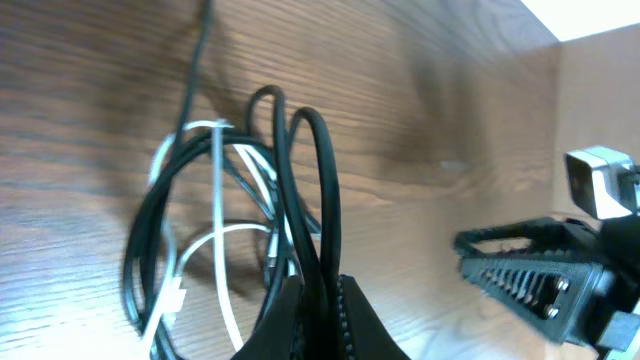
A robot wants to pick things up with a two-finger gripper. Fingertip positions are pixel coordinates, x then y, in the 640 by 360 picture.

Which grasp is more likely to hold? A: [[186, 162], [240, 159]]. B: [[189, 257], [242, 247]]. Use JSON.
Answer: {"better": "B", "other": "off_balance"}

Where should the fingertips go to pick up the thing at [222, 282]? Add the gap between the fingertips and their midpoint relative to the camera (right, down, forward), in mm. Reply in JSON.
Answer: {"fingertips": [[195, 251], [233, 241]], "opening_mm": 27, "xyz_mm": [-73, 45, 221]}

